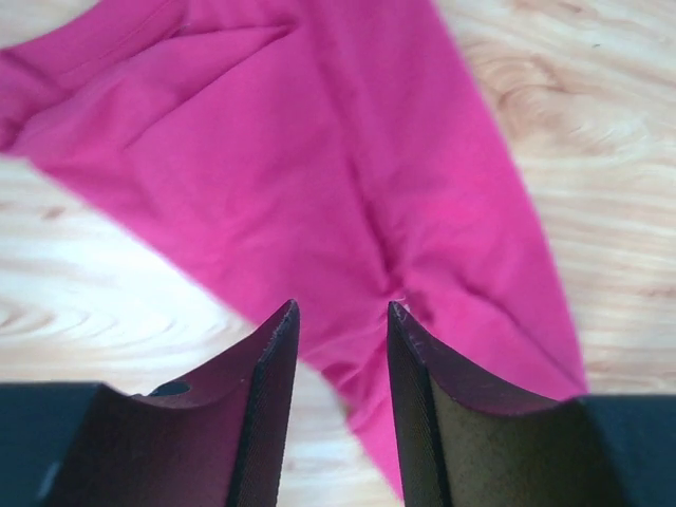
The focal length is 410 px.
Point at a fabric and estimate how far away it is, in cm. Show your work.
Pixel: (303, 150)
Edge pixels: (225, 299), (449, 40)
Size in pixels = sqrt((449 - 225)**2 + (299 - 40)**2) = 342 px
Real size ~ 20.4 cm
Depth = focal length * real size / size in pixels = 410 * 20.4 / 342 = 24.5 cm
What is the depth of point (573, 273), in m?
0.308
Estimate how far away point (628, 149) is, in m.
0.281
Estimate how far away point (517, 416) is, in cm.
4.2
